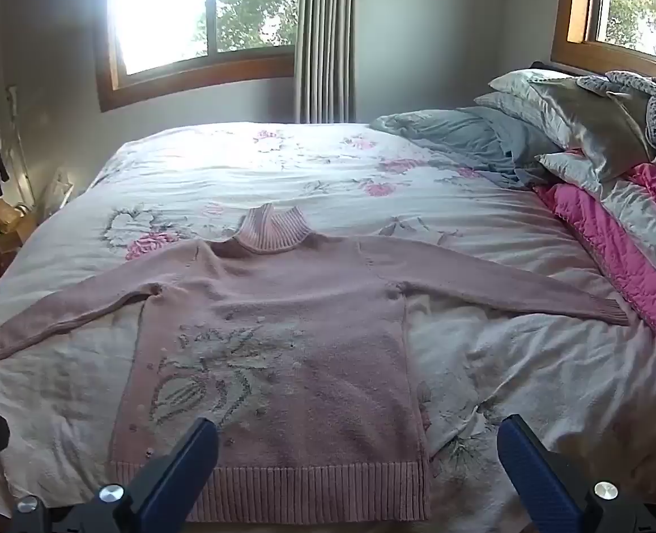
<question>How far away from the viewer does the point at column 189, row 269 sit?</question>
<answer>649 millimetres</answer>
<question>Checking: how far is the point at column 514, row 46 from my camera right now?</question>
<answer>1673 millimetres</answer>
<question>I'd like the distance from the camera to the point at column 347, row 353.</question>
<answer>487 millimetres</answer>
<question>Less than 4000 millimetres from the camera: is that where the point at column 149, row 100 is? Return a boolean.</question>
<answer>True</answer>
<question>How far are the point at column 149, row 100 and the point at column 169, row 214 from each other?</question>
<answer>1739 millimetres</answer>
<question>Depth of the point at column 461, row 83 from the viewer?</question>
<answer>2009 millimetres</answer>
